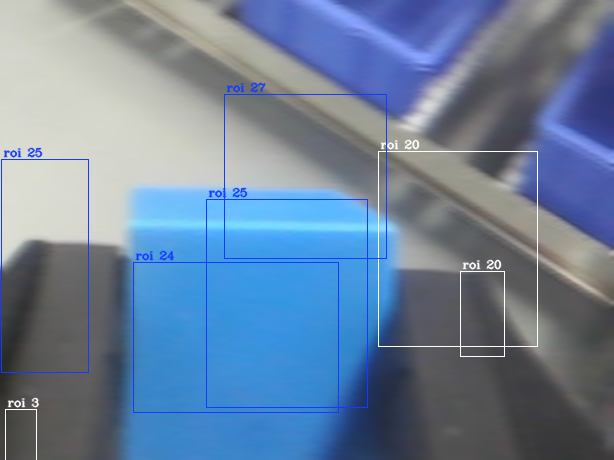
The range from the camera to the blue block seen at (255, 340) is 0.4 ft.
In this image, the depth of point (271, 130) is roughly 5.1 ft.
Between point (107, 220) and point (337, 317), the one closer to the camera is point (337, 317).
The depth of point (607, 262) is 4.3 ft.
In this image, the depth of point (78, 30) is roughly 5.1 ft.
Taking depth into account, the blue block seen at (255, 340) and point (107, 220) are 4.1 ft apart.
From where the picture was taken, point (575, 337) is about 4.7 ft away.
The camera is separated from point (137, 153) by 4.7 ft.
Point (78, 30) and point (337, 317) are 5.1 ft apart.
